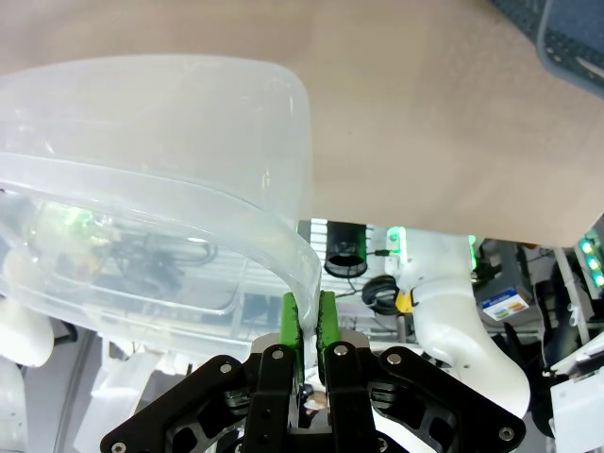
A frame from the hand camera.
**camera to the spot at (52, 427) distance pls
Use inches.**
Its depth is about 86.8 in.

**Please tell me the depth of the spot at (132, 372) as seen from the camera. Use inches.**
I'd estimate 32.3 in.

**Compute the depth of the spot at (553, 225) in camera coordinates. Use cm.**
Maybe 41.0 cm.

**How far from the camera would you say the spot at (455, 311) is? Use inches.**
Close to 18.9 in.

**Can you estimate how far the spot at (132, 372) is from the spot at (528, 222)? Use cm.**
Around 98.5 cm.

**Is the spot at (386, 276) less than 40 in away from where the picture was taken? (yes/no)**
Yes.

